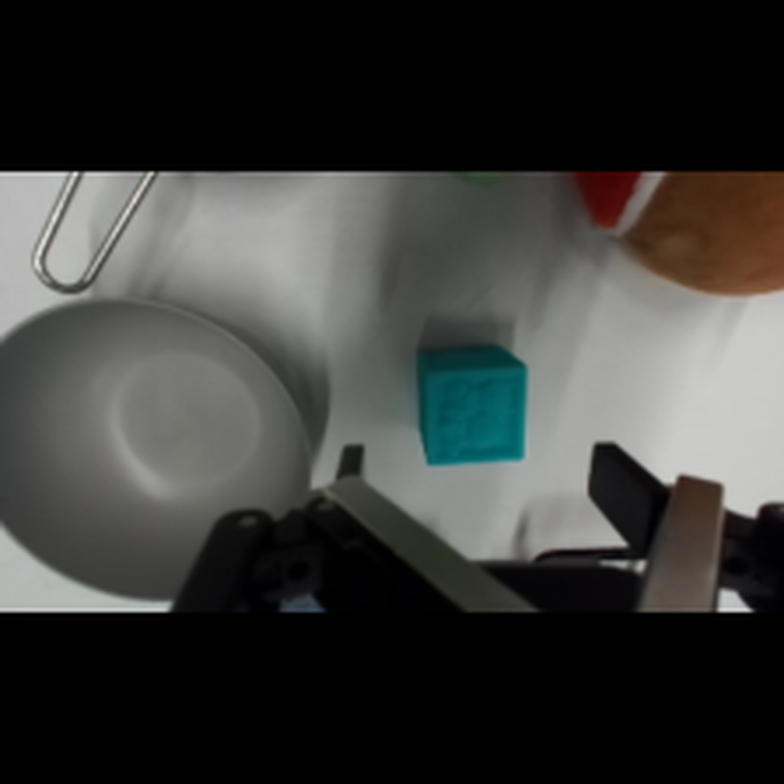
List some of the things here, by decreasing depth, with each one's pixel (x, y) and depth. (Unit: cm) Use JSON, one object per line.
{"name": "gray bowl", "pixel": [127, 432], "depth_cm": 27.2}
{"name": "teal cube block", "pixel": [474, 400], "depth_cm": 23.3}
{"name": "brown round object", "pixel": [712, 232], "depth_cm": 19.5}

